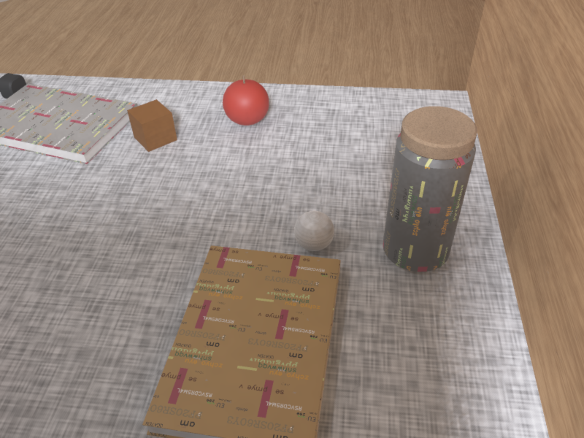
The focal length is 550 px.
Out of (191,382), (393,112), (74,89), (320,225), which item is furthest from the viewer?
(74,89)

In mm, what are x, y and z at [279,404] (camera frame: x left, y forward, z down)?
(9, 413, 139)

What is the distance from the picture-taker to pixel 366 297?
50.7 cm

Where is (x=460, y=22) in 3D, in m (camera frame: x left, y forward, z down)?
(-0.744, 2.424, -0.866)

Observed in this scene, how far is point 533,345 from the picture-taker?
0.452 m

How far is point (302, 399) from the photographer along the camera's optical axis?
1.365 ft

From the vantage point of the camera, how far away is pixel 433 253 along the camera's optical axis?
1.656 feet

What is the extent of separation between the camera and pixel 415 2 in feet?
8.505

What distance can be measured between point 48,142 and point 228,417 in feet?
1.431

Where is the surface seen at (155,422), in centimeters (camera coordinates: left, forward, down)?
(10.0, 40.5, 15.0)

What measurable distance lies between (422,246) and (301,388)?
0.170 meters

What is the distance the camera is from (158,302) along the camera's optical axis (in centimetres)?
50.7

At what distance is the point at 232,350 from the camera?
0.449 meters

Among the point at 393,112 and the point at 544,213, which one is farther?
the point at 393,112

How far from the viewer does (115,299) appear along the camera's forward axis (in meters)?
0.511

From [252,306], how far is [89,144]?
32.7 cm

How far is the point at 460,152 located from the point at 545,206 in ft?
0.275

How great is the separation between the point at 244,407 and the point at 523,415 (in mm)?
212

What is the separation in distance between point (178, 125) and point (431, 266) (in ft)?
1.265

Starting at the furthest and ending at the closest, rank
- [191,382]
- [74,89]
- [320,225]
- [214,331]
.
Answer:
[74,89], [320,225], [214,331], [191,382]

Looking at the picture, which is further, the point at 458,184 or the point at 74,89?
the point at 74,89

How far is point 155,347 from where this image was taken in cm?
47.2
